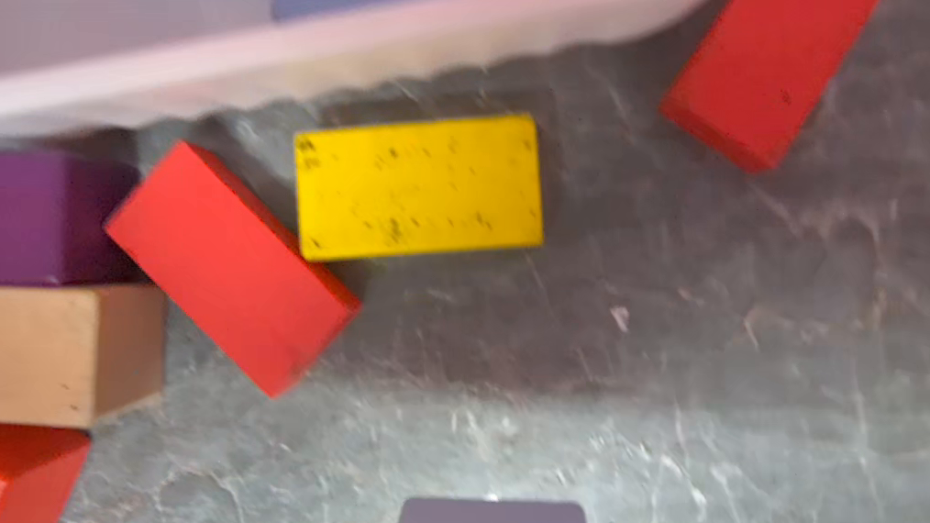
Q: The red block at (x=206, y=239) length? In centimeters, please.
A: 6.0 centimeters or so.
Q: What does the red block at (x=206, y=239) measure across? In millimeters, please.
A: 31 millimeters wide.
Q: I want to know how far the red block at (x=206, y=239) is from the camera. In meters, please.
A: About 0.154 meters from the camera.
